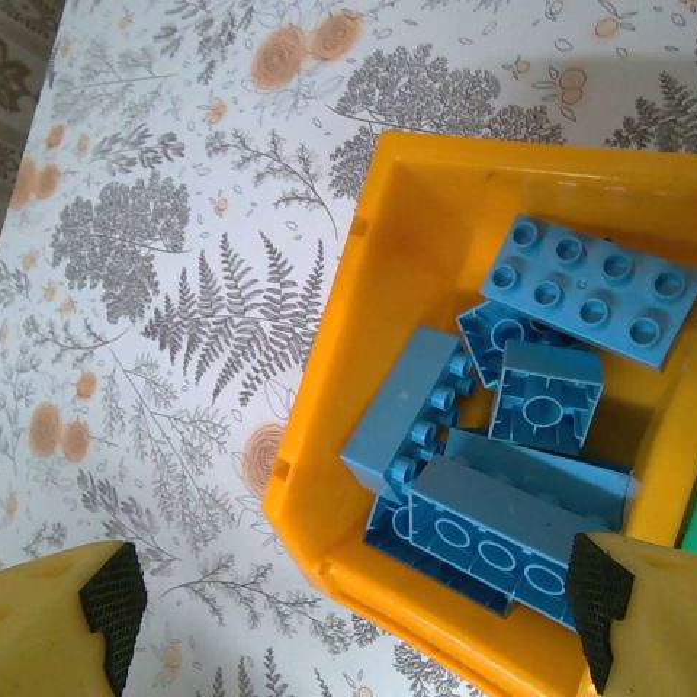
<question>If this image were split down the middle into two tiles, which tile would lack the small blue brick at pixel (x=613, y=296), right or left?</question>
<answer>left</answer>
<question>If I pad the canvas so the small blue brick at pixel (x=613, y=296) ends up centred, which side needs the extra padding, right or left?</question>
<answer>right</answer>
